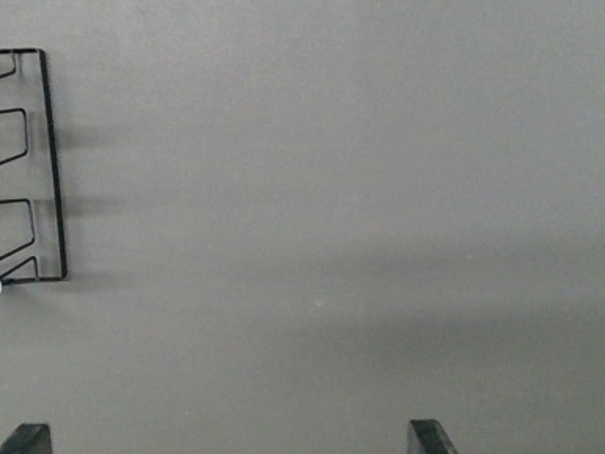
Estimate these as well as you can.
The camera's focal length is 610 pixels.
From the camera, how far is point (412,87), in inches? 22.9 in
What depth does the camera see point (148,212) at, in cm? 59.5 cm
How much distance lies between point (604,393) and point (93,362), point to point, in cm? 53.7 cm
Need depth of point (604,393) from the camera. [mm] 652 mm
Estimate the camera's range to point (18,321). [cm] 61.3 cm
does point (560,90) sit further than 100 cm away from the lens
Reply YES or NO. NO
